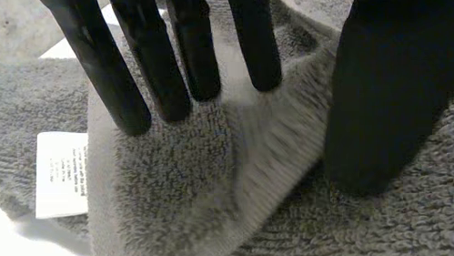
Prompt: Let me know the depth of the small white label located at (62,151). I need it in mm. Just the number.
Response: 174

Prompt: What width must the gripper clear to close on the small white label located at (62,151)? I need it in mm. Just the number.
Response: 22

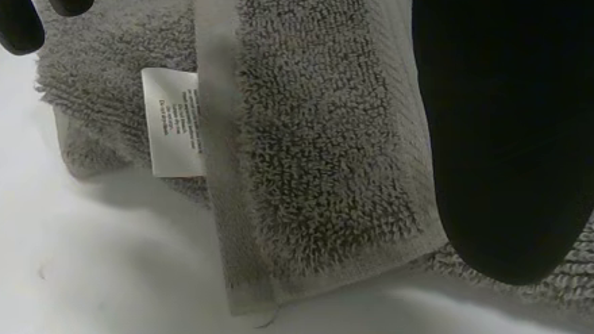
Prompt: Let me know the depth of the small white label located at (169,88). I need it in mm. Just the number.
Response: 204

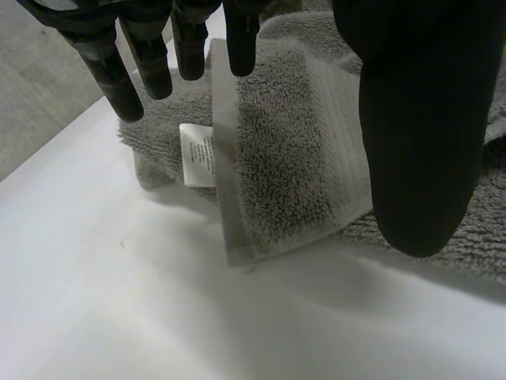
Prompt: Let me know the depth of the small white label located at (198,146). I need it in mm. Just the number.
Response: 200

